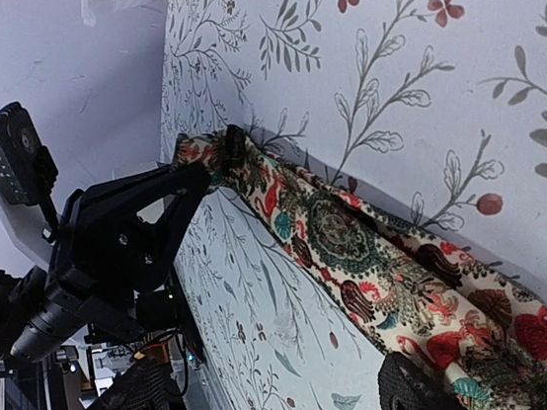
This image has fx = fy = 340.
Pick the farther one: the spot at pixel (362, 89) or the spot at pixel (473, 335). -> the spot at pixel (362, 89)
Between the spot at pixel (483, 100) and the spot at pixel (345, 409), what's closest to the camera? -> the spot at pixel (483, 100)
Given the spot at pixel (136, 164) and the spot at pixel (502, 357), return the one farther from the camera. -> the spot at pixel (136, 164)
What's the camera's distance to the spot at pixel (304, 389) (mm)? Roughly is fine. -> 177 millimeters
